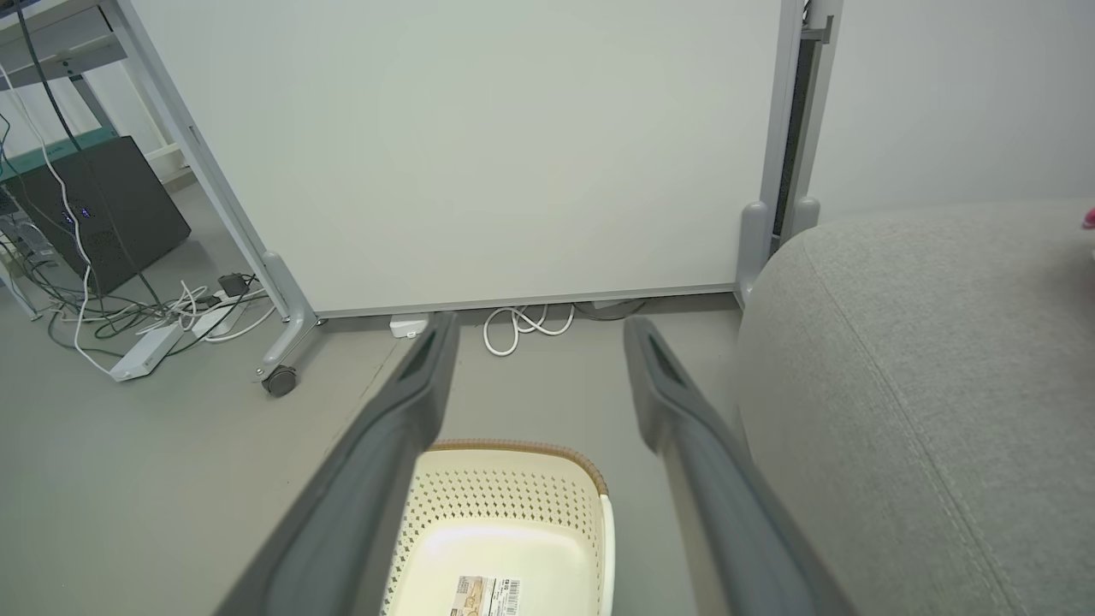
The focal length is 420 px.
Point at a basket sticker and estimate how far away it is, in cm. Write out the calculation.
Position in the image: (488, 595)
Endpoints: (455, 595), (518, 595)
Size in pixels = 518 - 455 = 63 px
Physical size ≈ 7.7 cm
Depth = focal length · physical size / size in pixels = 420 · 7.7 / 63 = 51.3 cm
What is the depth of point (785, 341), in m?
0.365
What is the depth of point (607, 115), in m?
0.627
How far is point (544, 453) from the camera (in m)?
0.467
